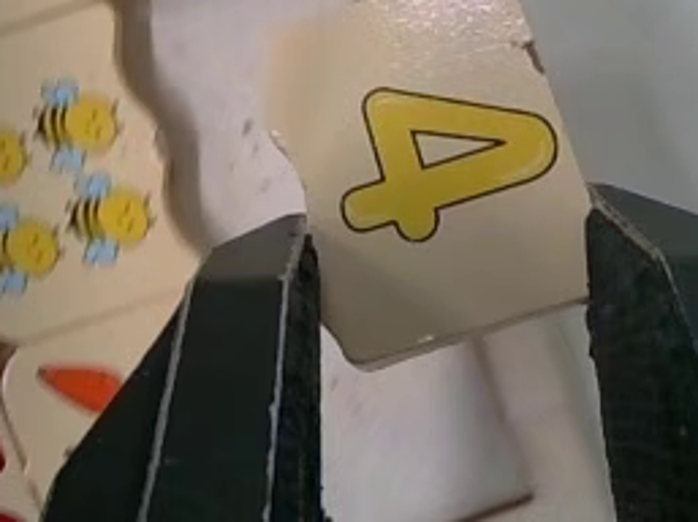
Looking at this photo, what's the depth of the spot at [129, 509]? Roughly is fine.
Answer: It's roughly 7 cm from the lens.
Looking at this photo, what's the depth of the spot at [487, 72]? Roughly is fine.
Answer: Around 10 cm.
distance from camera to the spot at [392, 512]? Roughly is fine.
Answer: About 13 cm from the camera.
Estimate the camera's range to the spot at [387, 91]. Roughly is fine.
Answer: 10 cm, roughly.
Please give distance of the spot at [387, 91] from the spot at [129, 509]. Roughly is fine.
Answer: roughly 5 cm
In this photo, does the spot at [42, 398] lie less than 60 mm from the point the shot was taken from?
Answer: no
